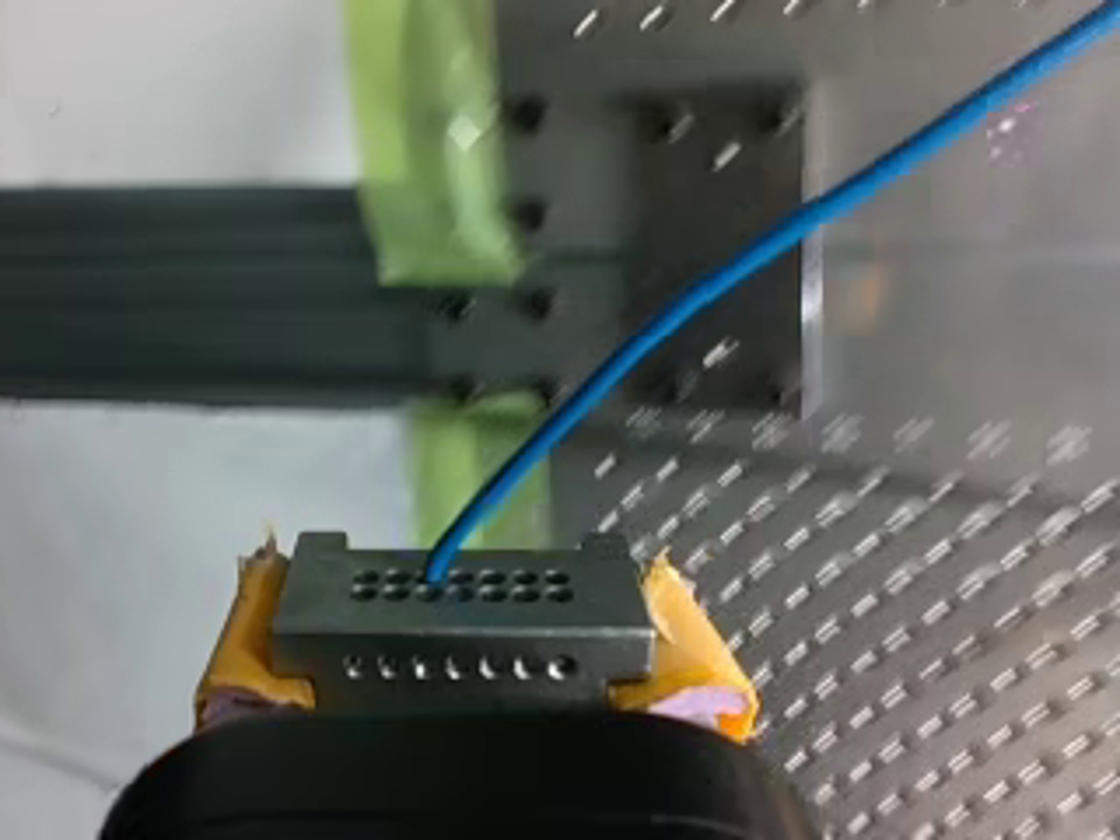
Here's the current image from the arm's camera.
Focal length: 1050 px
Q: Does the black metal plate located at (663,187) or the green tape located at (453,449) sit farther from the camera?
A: the green tape
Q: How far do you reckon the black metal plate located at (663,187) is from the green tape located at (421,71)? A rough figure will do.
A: 0.09 m
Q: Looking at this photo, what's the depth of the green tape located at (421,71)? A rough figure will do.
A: 0.33 m
